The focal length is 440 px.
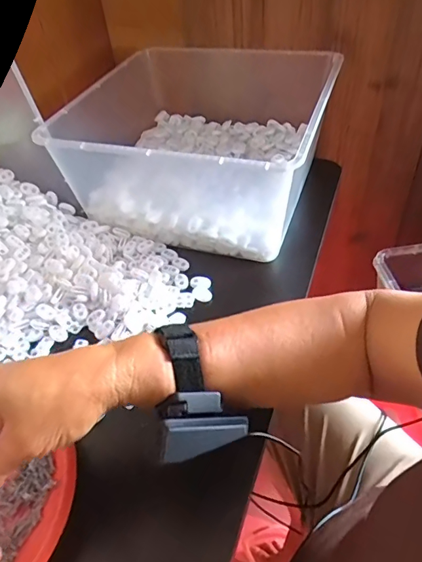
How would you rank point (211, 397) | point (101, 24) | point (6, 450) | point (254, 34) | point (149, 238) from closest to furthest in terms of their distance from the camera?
point (6, 450), point (211, 397), point (149, 238), point (254, 34), point (101, 24)

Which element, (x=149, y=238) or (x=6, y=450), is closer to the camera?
(x=6, y=450)

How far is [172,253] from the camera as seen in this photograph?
21.05 inches

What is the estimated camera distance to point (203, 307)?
48.4cm

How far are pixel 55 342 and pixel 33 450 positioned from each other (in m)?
0.198

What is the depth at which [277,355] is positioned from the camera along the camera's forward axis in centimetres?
31.9

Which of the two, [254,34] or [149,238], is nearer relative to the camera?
[149,238]

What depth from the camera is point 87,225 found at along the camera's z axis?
55.1 centimetres

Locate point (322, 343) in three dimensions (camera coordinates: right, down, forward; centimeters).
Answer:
(8.1, 4.6, 32.4)

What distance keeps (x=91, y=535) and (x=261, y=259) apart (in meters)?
0.319

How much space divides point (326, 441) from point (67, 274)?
37.4 cm

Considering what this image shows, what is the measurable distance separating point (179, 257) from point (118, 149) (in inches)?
5.66

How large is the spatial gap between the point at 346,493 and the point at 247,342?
0.297 metres

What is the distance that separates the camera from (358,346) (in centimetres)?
33.0

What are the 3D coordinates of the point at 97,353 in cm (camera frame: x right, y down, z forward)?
(-7.5, 4.8, 29.4)

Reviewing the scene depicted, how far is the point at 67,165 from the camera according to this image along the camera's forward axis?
508 mm

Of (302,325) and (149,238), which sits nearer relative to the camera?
(302,325)

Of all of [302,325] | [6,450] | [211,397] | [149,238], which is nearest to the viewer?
[6,450]

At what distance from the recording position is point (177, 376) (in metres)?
0.300

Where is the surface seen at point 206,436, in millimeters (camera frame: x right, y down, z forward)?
(-3, 104, 296)

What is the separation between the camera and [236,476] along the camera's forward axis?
37.2 cm

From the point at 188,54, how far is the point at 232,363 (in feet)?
1.727

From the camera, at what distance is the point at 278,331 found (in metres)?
0.328
